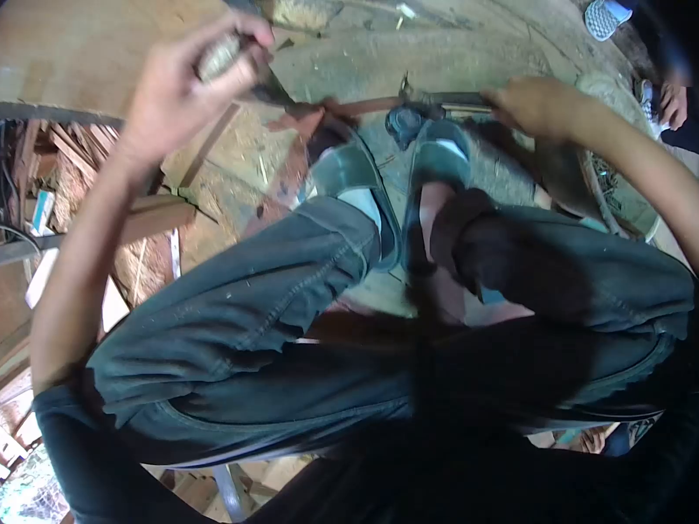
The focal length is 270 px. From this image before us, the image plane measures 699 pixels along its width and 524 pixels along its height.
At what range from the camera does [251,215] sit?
1.692ft

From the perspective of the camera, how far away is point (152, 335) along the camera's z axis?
6.83 inches

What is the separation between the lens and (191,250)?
54.6 cm

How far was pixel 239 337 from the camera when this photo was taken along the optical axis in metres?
0.222

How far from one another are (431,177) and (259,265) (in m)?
0.288

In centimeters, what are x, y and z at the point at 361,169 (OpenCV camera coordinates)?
(2.2, -14.7, 41.3)

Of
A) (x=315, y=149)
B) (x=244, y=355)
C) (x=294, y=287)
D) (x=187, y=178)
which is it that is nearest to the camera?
(x=244, y=355)

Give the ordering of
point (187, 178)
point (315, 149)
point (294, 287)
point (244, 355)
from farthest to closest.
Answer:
point (187, 178) → point (315, 149) → point (294, 287) → point (244, 355)

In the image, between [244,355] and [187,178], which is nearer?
[244,355]

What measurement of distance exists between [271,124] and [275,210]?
173mm

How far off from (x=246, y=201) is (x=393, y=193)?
29.1 cm

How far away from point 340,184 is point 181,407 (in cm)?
35.7

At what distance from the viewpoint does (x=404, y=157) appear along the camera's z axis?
45.8 cm

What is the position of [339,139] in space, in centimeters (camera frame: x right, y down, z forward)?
(-1.3, -19.2, 39.2)

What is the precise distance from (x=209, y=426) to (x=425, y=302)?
0.431 metres

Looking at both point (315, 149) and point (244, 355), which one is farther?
point (315, 149)

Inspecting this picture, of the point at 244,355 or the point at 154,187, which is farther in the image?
the point at 154,187

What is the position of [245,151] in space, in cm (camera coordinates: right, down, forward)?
(-20.5, -22.7, 48.5)

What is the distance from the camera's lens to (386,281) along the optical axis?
521mm

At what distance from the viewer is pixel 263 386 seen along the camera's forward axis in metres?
0.230

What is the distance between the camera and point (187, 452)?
0.157 m

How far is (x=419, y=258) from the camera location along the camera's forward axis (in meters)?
0.492

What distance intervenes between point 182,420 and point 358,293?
0.404 m
